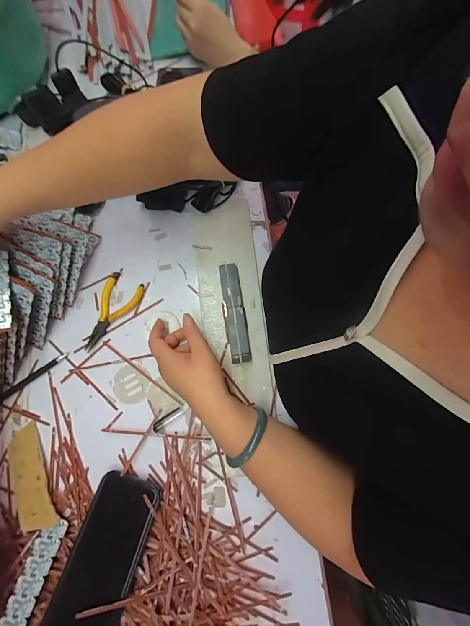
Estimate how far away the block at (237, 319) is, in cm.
38.4
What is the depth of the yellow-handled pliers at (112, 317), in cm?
40.2
